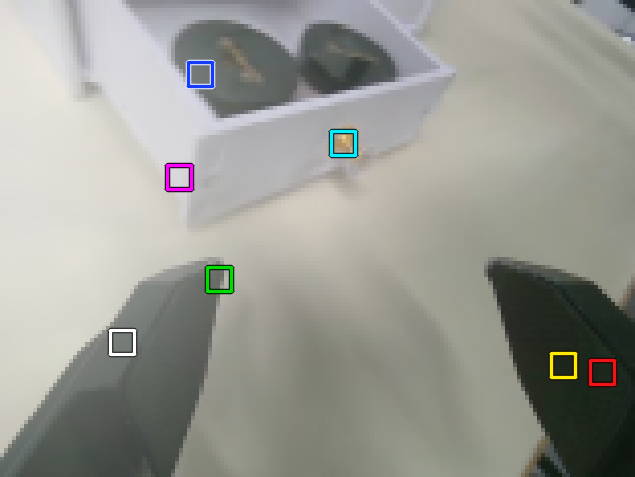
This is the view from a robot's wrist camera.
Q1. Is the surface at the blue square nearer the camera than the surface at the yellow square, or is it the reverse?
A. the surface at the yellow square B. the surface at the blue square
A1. A

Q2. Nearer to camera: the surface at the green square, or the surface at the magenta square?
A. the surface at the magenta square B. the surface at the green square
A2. B

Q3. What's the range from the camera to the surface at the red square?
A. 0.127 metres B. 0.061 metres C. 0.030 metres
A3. B

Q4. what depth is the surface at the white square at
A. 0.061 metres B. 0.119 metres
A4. A

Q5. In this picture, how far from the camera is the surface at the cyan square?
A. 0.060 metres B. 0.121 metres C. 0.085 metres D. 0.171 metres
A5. D

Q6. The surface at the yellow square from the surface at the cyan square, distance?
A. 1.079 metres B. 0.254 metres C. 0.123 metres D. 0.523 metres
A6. C

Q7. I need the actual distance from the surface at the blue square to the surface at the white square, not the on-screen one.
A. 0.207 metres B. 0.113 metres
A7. B

